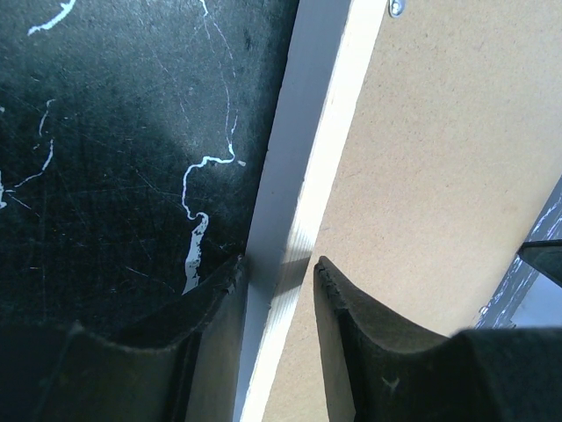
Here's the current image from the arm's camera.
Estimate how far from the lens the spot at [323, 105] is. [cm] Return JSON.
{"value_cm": 11.0}
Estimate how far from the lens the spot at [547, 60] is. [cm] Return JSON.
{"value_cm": 22.4}
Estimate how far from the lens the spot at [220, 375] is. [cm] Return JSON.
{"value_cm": 9.2}
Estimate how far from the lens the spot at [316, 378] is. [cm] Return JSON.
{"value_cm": 23.8}
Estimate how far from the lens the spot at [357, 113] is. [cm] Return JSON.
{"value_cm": 14.0}
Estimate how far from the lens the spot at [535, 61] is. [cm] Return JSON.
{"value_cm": 21.5}
